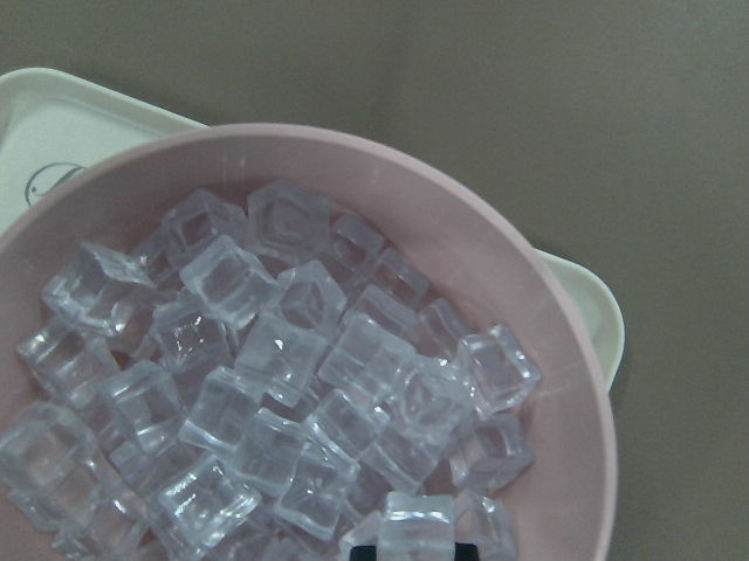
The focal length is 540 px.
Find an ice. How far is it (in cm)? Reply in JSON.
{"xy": [417, 532], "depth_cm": 13.4}
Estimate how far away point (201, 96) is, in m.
0.249
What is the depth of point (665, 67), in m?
0.249
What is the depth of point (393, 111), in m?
0.250
